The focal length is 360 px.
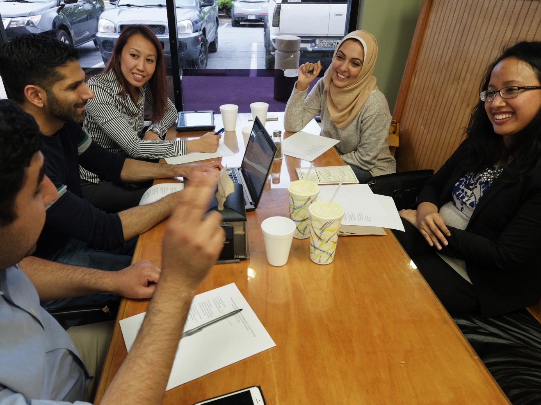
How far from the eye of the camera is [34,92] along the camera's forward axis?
138 centimetres

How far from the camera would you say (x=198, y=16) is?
11.5 feet

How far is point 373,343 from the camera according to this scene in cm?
87

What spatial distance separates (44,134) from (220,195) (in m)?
0.87

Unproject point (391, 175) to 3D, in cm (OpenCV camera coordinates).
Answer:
(64, -14, 196)

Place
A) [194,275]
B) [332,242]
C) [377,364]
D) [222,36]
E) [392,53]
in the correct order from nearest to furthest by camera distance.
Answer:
[194,275] < [377,364] < [332,242] < [392,53] < [222,36]

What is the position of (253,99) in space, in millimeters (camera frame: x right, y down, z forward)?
(-195, -1153, 4070)

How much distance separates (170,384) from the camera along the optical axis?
29.8 inches

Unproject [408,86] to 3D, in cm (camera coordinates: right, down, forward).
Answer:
(110, -93, 294)

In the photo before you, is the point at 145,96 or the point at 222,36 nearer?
the point at 145,96

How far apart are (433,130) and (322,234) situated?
187 cm

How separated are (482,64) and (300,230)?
164cm

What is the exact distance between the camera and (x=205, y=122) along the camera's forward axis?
2.25 meters

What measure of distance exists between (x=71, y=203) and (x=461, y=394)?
4.07 ft

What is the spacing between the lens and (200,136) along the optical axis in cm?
210

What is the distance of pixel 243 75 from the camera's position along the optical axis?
13.4 feet

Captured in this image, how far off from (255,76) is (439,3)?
6.62 ft

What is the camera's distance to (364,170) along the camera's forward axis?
7.15 ft

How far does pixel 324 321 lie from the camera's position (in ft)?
3.03

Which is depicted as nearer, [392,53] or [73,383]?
[73,383]

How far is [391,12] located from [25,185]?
3247mm

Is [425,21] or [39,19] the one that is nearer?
[425,21]

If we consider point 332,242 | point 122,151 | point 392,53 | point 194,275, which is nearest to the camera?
point 194,275
